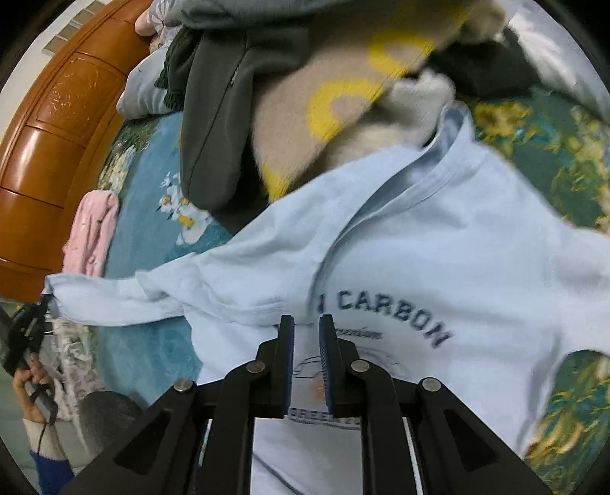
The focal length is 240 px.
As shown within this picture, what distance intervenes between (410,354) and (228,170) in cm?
18.2

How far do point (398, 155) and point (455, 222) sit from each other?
0.06 metres

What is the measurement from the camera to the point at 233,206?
0.19 metres

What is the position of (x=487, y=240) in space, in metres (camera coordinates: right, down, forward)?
(0.123, -0.013, 0.121)

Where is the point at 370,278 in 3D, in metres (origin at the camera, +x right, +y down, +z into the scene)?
(0.044, 0.012, 0.150)

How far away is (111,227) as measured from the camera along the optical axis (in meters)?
0.42

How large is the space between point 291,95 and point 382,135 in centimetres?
6.8

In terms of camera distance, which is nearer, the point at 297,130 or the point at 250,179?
the point at 297,130

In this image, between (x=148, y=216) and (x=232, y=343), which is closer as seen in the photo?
(x=232, y=343)

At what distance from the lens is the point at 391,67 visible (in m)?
0.11

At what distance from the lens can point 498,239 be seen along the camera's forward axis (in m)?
0.12

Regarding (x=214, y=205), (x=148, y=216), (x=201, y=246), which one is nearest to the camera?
(x=214, y=205)

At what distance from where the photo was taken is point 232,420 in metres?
0.05

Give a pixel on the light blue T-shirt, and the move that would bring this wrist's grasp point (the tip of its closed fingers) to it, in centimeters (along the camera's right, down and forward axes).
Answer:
(439, 267), offset (8.6, -3.2, 0.4)

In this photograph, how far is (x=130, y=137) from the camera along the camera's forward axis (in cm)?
54.4

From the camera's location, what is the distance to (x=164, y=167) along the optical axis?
0.36 m

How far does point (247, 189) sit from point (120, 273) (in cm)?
39.2

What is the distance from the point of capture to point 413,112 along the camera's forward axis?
0.11m
